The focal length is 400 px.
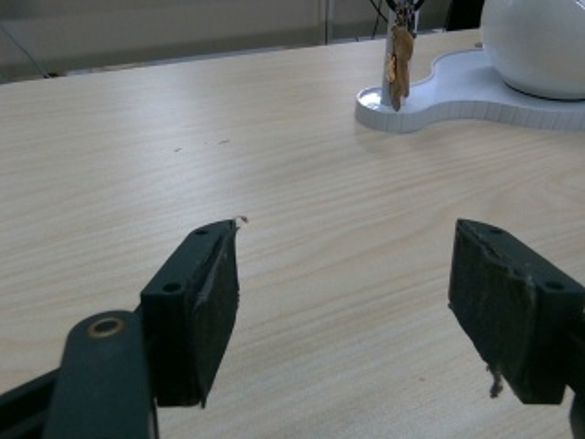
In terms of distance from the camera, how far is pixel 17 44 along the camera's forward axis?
1.305 metres

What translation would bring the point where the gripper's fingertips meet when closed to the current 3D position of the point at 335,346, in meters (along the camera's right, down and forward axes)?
(0.001, 0.042, 0.041)

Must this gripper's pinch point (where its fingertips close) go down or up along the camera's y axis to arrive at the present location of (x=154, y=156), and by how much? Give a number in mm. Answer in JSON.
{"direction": "up", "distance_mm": 50}

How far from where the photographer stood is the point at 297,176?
25.1cm

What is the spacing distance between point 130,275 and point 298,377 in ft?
0.305

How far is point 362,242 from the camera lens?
0.200 m

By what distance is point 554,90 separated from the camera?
294mm

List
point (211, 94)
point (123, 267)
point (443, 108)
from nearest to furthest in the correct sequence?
point (123, 267)
point (443, 108)
point (211, 94)

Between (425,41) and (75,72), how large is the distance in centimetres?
130.9

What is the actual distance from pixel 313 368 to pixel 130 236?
119mm

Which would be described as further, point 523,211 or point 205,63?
point 205,63

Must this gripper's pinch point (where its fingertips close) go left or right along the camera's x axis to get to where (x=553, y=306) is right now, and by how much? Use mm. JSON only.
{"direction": "right", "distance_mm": 29}

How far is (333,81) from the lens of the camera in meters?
0.383

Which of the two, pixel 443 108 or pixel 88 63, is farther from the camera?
pixel 88 63

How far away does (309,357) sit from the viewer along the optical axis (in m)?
0.150

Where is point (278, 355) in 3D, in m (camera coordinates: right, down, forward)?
(-0.005, 0.052, 0.152)

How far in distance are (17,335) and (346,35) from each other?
175.3 cm

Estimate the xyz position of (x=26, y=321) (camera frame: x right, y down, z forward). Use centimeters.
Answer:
(-10.9, 4.2, 16.8)

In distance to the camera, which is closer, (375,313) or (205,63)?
(375,313)

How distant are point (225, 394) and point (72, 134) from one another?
24.8 cm

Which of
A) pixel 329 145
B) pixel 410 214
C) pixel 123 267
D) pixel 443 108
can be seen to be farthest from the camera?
pixel 443 108

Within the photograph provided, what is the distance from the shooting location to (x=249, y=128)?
1.000 ft

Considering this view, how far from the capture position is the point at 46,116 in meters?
0.332

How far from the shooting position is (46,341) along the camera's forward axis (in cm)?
16.0

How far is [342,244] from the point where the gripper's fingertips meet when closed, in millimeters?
88

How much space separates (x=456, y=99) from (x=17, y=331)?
31.2 centimetres

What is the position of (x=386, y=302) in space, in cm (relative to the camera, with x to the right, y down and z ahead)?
(4.1, 3.6, 17.0)
